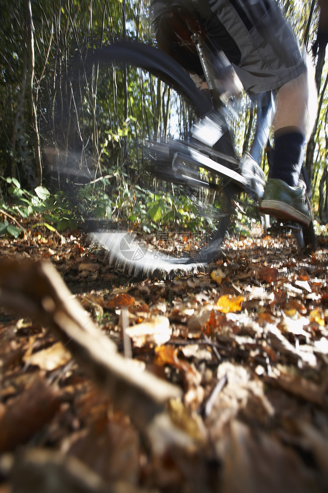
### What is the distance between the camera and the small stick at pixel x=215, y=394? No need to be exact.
I'd say 0.46 m.

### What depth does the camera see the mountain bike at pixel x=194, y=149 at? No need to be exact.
Its depth is about 1.00 m.

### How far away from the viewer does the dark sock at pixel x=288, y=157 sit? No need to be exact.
That's 0.97 m.

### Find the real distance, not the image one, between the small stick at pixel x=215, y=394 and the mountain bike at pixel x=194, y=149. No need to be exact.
About 0.80 m apart.

